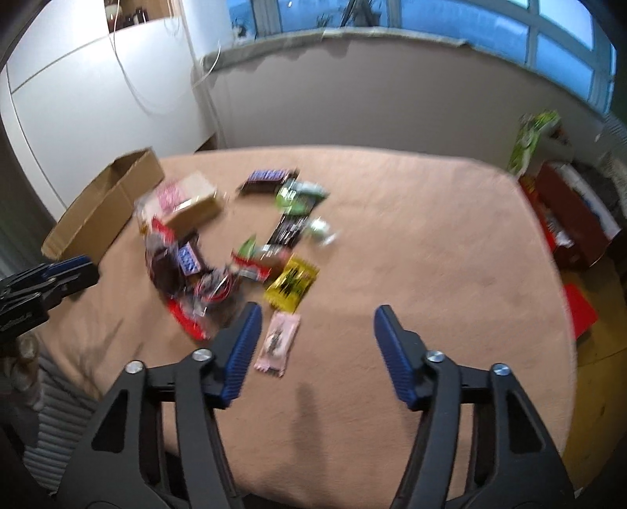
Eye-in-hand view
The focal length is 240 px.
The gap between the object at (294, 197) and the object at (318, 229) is 0.8 cm.
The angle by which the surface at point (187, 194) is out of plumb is 81°.
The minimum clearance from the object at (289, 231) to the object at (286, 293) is 2.4 cm.
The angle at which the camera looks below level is 52°.
